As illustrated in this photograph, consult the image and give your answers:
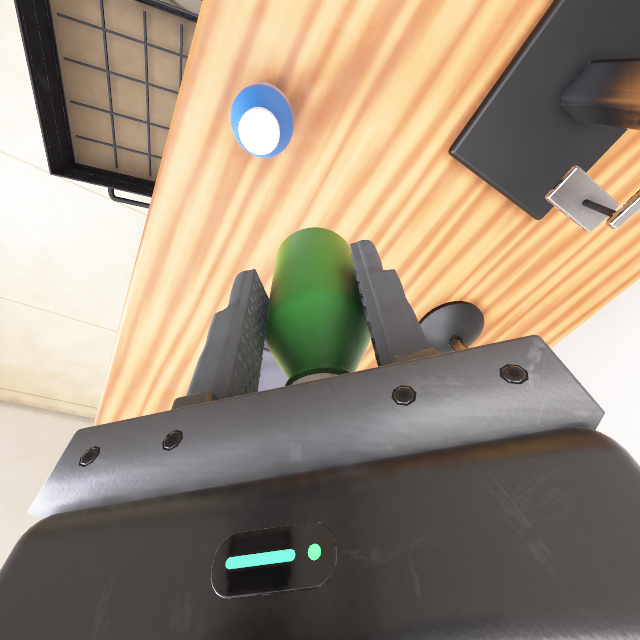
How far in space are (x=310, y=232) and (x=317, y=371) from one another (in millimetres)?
92

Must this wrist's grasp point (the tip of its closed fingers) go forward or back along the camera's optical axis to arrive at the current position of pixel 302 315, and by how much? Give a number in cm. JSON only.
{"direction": "back", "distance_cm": 3.0}

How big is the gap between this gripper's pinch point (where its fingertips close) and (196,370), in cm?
7.1

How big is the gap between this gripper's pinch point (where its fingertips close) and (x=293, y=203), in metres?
0.282

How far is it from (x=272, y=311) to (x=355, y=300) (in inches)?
1.38

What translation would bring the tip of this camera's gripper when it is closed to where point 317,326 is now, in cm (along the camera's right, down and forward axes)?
(0.5, 2.5, -3.3)

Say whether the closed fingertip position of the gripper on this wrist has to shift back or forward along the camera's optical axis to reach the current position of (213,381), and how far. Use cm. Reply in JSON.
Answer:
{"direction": "back", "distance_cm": 5.6}

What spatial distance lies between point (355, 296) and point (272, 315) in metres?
0.036

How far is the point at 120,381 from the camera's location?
561 millimetres

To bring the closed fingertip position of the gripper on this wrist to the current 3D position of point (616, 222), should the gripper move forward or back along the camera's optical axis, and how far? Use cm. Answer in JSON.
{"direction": "forward", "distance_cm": 11.8}

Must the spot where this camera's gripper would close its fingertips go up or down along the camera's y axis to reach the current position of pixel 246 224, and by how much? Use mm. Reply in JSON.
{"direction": "up", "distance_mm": 103}

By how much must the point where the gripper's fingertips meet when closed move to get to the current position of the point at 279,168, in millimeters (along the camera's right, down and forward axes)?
(-42, -158, 224)

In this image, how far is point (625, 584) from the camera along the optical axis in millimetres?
36

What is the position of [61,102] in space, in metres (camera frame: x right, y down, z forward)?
(-0.740, -0.622, 0.903)

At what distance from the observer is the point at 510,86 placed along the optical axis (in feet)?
1.111

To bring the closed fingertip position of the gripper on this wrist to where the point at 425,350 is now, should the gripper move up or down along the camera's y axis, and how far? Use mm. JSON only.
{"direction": "down", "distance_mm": 31}

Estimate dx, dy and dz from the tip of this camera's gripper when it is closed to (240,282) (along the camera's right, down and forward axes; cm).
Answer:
(-2.9, 0.6, -1.2)

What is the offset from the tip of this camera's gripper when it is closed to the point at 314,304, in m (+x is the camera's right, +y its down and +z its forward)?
(0.004, 0.016, -0.029)

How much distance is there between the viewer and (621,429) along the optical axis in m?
1.060

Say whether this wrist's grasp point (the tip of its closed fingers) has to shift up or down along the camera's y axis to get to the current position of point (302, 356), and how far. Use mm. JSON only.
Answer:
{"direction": "down", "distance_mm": 36}
